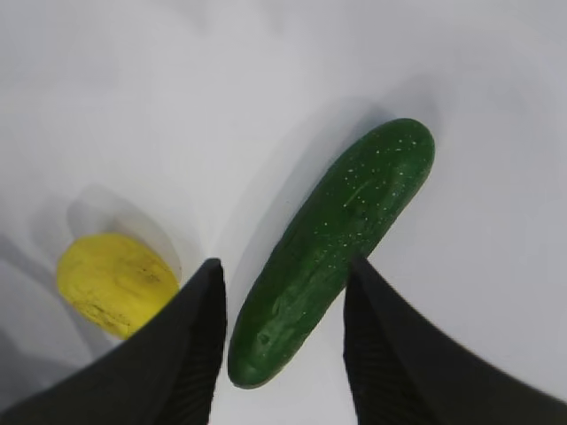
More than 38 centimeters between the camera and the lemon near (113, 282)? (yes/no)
no
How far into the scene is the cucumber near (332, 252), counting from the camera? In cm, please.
22.1
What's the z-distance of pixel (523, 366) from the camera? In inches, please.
10.4
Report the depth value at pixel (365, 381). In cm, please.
9.4
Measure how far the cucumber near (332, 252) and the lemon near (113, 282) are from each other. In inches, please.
4.5
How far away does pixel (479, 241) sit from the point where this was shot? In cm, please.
25.7
